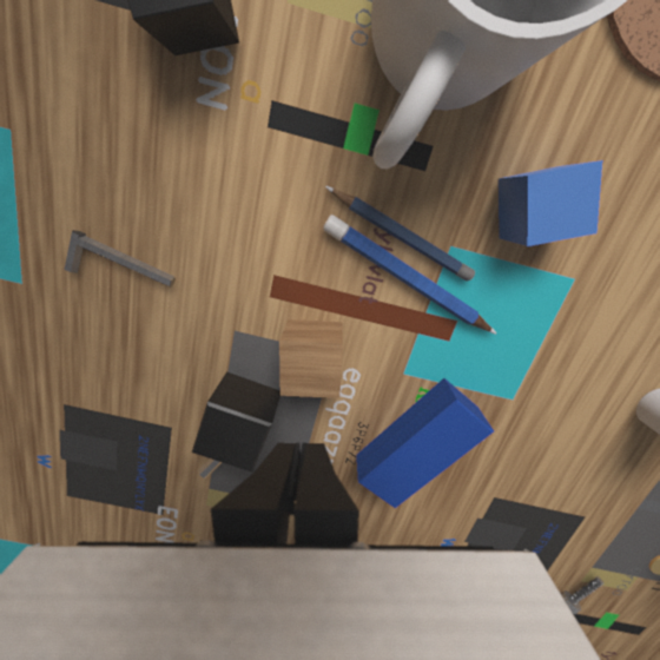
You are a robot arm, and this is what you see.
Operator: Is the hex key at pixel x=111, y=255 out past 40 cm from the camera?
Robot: no
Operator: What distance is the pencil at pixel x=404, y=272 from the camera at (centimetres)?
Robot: 18.9
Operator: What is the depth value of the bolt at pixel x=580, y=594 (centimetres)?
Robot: 27.8
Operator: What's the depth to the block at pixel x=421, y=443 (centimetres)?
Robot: 20.6
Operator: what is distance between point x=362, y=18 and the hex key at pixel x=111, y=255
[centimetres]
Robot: 17.1
